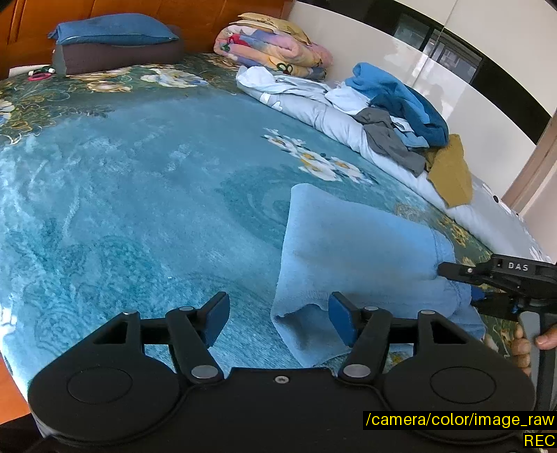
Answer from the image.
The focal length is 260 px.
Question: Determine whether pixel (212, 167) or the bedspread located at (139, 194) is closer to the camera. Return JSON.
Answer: {"result": "bedspread located at (139, 194)"}

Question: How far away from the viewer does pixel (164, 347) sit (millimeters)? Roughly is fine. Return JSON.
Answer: {"result_mm": 136}

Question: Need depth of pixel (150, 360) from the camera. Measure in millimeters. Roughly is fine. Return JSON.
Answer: {"result_mm": 59}

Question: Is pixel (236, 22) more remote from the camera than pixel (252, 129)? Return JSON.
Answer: {"result": true}

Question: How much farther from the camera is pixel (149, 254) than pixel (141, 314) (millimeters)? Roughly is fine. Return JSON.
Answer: {"result_mm": 37}

